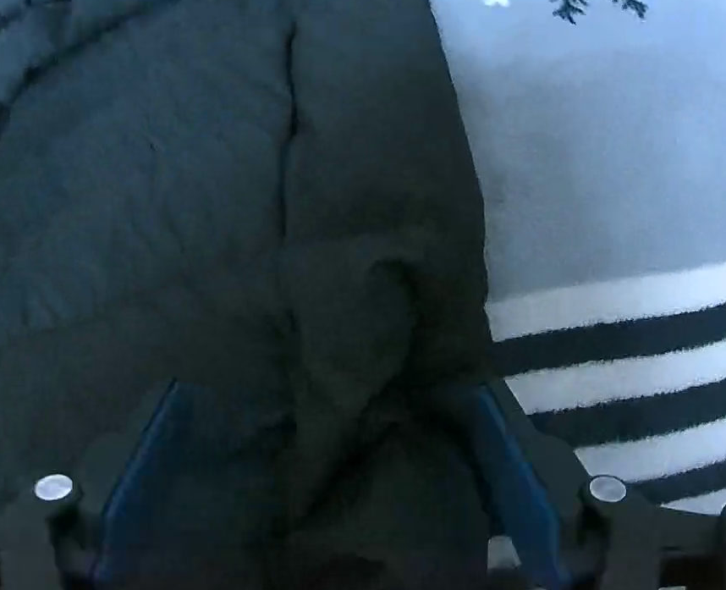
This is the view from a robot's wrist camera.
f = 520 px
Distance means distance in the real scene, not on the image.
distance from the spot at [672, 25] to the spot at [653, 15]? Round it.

1 cm.

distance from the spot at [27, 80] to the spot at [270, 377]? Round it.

27 cm.

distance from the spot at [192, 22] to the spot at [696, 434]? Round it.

29 cm.

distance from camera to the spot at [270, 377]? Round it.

15 cm.

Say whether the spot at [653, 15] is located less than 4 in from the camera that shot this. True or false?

False.

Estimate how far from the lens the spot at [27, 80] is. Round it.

26 cm.

